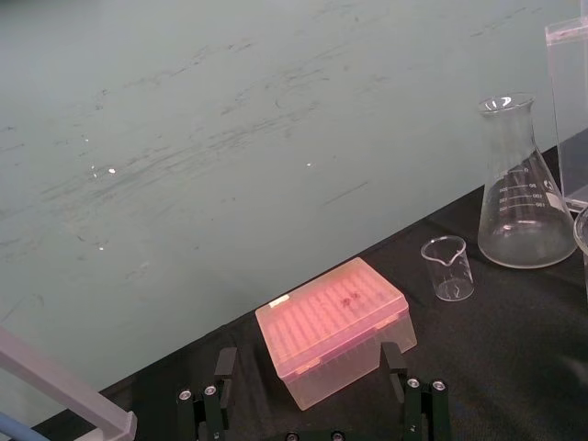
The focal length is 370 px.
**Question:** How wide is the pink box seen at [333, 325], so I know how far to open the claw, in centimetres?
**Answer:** 11.3 cm

